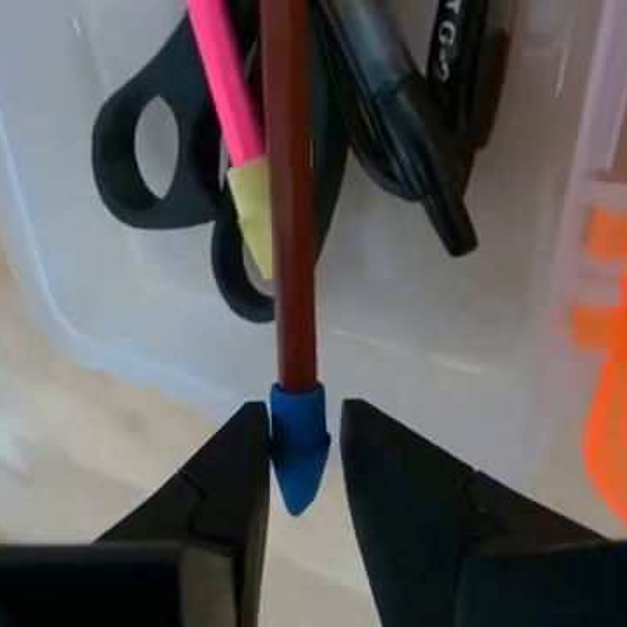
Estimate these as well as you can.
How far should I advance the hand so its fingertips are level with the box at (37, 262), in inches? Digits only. 4.3
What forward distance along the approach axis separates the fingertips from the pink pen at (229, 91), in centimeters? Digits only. 1.1
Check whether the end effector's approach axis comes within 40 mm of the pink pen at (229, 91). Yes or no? No
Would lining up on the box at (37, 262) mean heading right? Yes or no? No
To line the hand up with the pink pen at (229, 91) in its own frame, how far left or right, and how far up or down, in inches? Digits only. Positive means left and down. (0.5, -2.3)
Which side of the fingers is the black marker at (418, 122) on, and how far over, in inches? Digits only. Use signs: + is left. -0.7
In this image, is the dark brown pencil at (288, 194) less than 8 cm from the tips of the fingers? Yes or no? Yes
